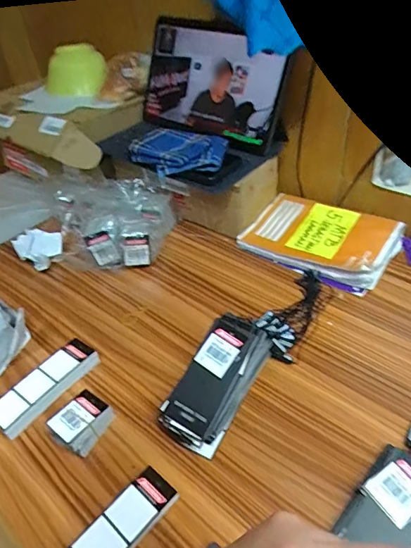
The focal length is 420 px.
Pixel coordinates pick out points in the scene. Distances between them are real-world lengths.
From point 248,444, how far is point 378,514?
129 mm

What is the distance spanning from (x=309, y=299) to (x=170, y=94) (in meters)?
0.417

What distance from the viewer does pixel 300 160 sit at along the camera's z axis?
0.672 meters

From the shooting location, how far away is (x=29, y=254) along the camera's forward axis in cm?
64.4

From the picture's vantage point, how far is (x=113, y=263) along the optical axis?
2.030 feet

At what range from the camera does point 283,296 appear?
55.4 centimetres

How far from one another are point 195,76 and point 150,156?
169 millimetres

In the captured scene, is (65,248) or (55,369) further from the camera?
(65,248)

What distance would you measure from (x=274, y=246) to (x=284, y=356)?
0.216m

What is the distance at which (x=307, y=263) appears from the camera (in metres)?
0.599

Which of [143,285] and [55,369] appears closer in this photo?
[55,369]

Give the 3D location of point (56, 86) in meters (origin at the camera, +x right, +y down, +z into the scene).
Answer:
(-0.281, -0.354, 0.793)

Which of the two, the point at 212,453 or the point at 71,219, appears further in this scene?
the point at 71,219

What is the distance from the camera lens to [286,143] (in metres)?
0.658

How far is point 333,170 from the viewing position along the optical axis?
0.651m

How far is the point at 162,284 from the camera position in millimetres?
606

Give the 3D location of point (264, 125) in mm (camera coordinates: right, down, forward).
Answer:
(88, -219, 623)

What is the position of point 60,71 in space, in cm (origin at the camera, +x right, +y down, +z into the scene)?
(-26.5, -37.1, 77.1)

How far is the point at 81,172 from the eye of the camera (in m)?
0.707

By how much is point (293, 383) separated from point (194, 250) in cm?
26.4

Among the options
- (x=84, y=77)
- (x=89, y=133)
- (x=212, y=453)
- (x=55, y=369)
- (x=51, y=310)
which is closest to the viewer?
(x=212, y=453)

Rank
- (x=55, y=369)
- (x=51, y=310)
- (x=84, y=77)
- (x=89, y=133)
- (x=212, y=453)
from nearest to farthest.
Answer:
(x=212, y=453) → (x=55, y=369) → (x=51, y=310) → (x=89, y=133) → (x=84, y=77)

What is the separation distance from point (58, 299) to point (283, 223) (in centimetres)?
35.7
